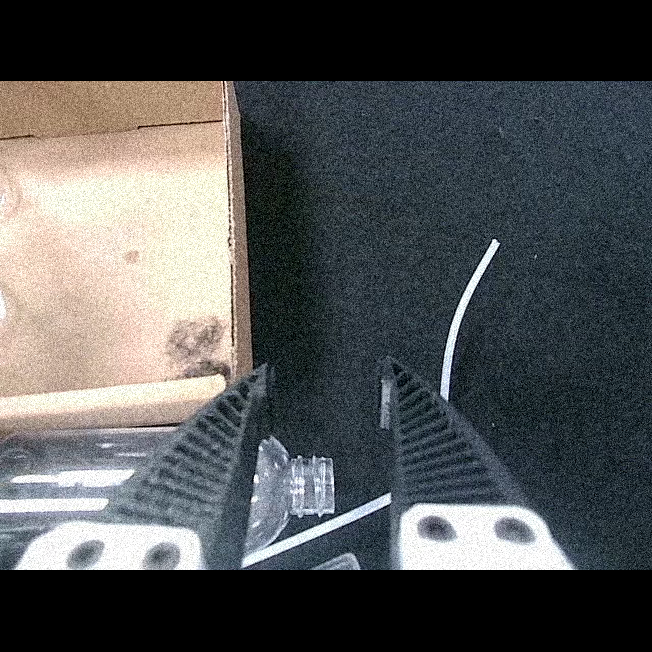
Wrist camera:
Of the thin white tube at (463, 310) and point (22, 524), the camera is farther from the thin white tube at (463, 310).
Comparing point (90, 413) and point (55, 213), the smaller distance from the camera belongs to point (90, 413).
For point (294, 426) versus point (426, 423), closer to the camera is point (426, 423).
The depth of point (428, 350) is 19 cm.
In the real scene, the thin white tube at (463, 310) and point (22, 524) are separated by 18 cm, point to point.
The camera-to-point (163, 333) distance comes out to 20 cm.
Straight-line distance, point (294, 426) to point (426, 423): 8 cm.
